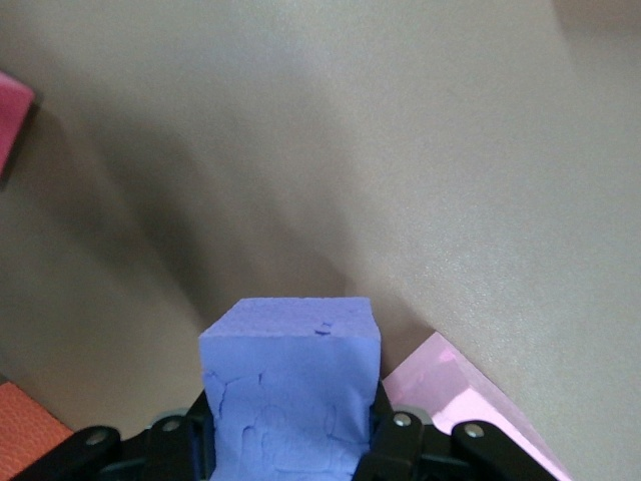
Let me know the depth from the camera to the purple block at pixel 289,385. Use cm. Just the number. 12.1
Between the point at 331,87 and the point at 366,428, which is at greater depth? point at 331,87
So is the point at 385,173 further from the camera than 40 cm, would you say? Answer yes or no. no
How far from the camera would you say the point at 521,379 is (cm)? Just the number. 19.9
